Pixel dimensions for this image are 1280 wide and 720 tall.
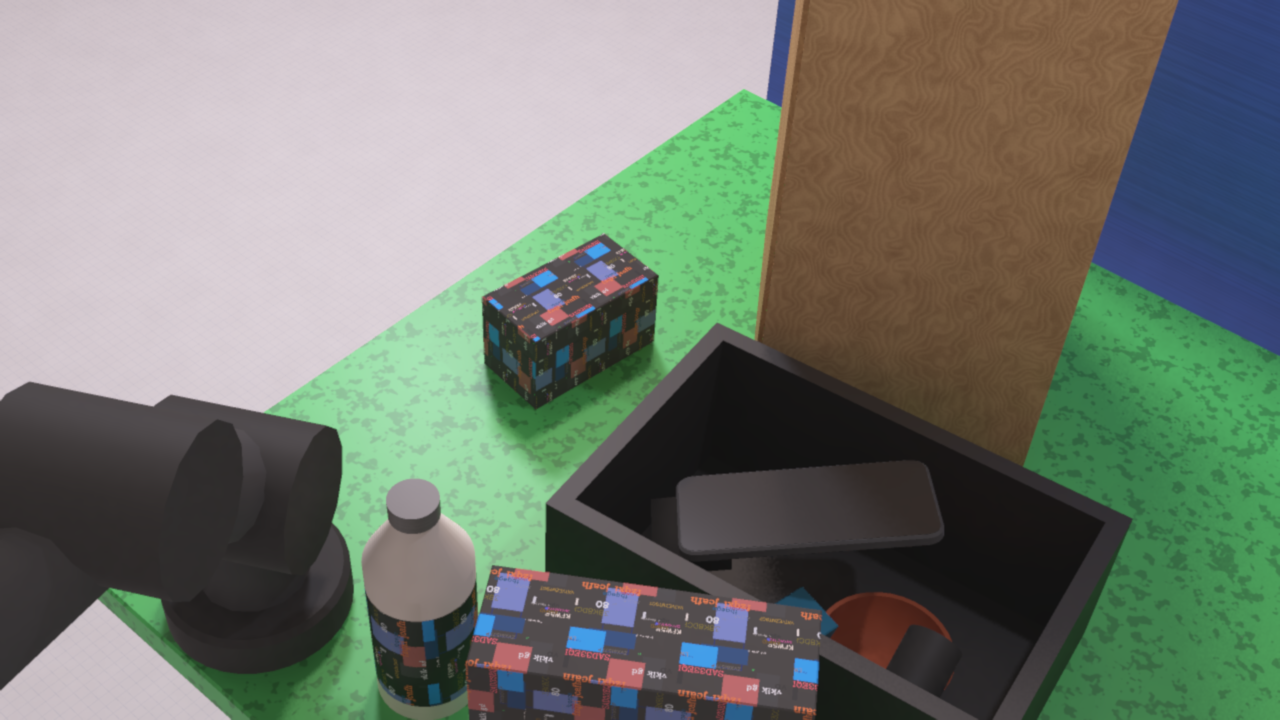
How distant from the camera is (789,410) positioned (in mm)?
1025

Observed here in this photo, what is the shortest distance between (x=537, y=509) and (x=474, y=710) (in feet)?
1.043

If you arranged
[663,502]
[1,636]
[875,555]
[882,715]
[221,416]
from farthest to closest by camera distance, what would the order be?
[875,555], [663,502], [221,416], [882,715], [1,636]

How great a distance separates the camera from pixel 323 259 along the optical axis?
7.705 feet

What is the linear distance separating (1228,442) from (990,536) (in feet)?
0.893

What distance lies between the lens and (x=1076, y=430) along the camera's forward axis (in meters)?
1.142

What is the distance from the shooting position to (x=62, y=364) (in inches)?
85.00

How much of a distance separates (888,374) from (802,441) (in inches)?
3.17

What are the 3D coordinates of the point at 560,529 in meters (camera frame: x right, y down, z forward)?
(-0.049, 0.104, 0.919)

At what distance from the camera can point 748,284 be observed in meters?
1.246

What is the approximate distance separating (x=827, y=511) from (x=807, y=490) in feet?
0.080

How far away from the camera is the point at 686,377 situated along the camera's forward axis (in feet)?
3.261

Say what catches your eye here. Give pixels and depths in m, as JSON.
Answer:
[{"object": "box", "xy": [569, 319], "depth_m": 1.101}, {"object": "bottle", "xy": [420, 603], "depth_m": 0.853}]

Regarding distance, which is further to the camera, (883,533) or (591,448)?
(591,448)

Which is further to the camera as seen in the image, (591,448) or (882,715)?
(591,448)

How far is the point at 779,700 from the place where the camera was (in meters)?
0.719

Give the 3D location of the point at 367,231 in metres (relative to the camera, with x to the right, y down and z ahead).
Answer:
(-0.435, -0.205, 2.402)

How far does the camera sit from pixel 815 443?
1.029m
